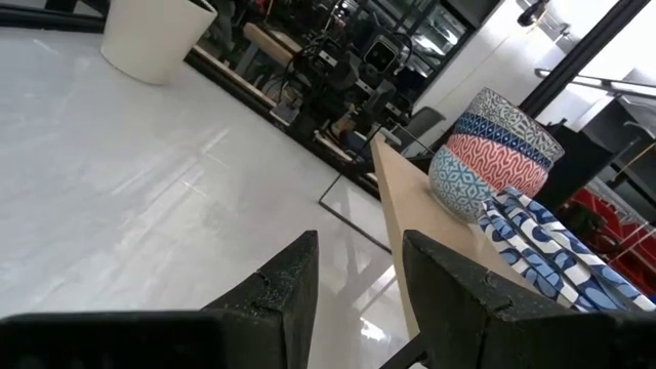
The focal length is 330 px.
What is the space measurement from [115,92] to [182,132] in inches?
3.66

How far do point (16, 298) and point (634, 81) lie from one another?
405.5cm

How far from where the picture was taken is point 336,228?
0.554 metres

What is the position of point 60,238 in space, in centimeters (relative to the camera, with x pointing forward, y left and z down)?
(23.6, 19.4, 3.7)

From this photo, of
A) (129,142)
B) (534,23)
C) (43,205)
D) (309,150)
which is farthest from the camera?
(534,23)

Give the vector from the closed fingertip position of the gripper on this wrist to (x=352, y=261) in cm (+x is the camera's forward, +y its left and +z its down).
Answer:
(39.0, -2.1, 9.3)

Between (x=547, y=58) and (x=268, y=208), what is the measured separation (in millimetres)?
4234

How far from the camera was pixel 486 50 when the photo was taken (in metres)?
3.541

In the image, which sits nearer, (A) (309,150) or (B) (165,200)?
(B) (165,200)

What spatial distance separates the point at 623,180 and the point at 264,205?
3.992m

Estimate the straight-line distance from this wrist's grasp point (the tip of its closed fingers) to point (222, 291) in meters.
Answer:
0.230

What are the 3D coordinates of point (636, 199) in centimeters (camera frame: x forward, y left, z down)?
(313.3, -290.7, 11.4)

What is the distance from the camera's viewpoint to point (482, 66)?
11.701 feet

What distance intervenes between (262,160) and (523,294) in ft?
1.733

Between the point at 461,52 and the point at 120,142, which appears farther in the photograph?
the point at 461,52

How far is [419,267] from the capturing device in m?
0.090

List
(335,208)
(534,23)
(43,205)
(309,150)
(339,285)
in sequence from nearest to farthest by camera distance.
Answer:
(43,205)
(339,285)
(335,208)
(309,150)
(534,23)

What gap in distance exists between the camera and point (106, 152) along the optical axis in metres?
0.332

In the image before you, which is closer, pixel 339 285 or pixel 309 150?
pixel 339 285

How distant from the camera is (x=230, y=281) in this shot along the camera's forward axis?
314mm

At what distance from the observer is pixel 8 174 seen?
0.809 feet

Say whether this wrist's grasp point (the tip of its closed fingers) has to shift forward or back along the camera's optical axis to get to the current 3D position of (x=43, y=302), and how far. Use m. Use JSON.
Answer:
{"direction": "forward", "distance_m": 0.090}

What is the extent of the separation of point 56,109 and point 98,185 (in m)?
0.110

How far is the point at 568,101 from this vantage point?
10.707 feet

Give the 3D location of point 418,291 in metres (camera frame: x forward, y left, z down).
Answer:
(0.091, -0.024, 0.029)

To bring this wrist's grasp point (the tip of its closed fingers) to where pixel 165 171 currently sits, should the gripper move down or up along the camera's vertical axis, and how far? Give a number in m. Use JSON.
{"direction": "up", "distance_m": 0.037}

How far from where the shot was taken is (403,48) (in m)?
0.656
